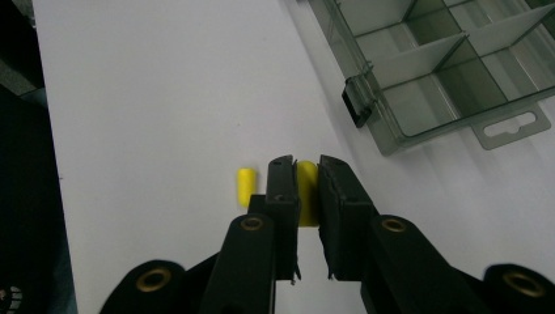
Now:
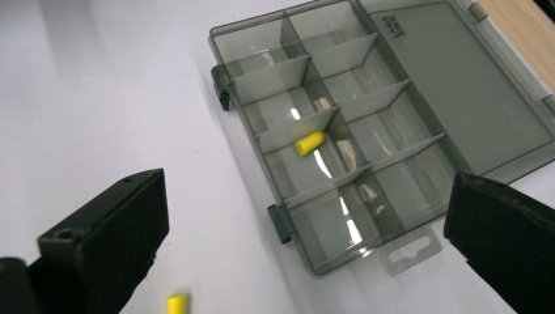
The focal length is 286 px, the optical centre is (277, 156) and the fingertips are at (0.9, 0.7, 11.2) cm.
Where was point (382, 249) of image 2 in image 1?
[479, 120]
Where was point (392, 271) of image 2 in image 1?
[488, 145]
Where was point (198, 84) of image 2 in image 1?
out of view
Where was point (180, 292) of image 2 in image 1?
[249, 167]
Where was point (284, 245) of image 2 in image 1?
[358, 129]
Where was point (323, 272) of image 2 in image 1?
[412, 135]
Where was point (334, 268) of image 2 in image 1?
[425, 132]
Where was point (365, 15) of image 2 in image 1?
out of view
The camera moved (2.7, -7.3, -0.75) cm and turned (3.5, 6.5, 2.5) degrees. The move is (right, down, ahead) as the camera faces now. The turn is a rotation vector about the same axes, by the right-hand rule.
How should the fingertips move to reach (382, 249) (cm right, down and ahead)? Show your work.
Same point in image 1: (479, 120)
Lens distortion: small
With the camera's turn undone = (479, 120) rotated by (-3.5, -6.5, -2.5) degrees = (432, 132)
Disparity in y = 132 - 249 = -117 px
Pixels from centre = 132 - 156 = -24 px
Depth = (focal length * move down - pixels from centre * move ahead) / disparity = (286 * (-7.3) - (-24) * (-0.75)) / (-117) = (-2087.8 - 18) / (-117) = -2105.8 / (-117) = 18.0 cm
Right of the camera = (x - centre x) * depth / focal length = (382 - 277) * 18.0 / 286 = 6.6 cm
Down from the camera = (y - centre y) * depth / focal length = (249 - 156) * 18.0 / 286 = 5.9 cm
Offset = (right, down, depth) - fingertips = (6.6, 5.9, 18.0) - (0.9, 0.7, 11.2) = (5.7, 5.2, 6.8) cm
Is that point where the fingertips would close? no
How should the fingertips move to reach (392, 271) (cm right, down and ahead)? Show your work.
Same point in image 1: (488, 145)
Lens distortion: small
With the camera's turn undone = (488, 145) rotated by (-3.5, -6.5, -2.5) degrees = (441, 155)
Disparity in y = 155 - 271 = -116 px
Pixels from centre = 155 - 156 = -1 px
Depth = (focal length * move down - pixels from centre * move ahead) / disparity = (286 * (-7.3) - (-1) * (-0.75)) / (-116) = (-2087.8 - 0.75) / (-116) = -2088.55 / (-116) = 18.0 cm
Right of the camera = (x - centre x) * depth / focal length = (392 - 277) * 18.0 / 286 = 7.2 cm
Down from the camera = (y - centre y) * depth / focal length = (271 - 156) * 18.0 / 286 = 7.2 cm
Offset = (right, down, depth) - fingertips = (7.2, 7.2, 18.0) - (0.9, 0.7, 11.2) = (6.3, 6.5, 6.8) cm
Is that point where the fingertips would close? no
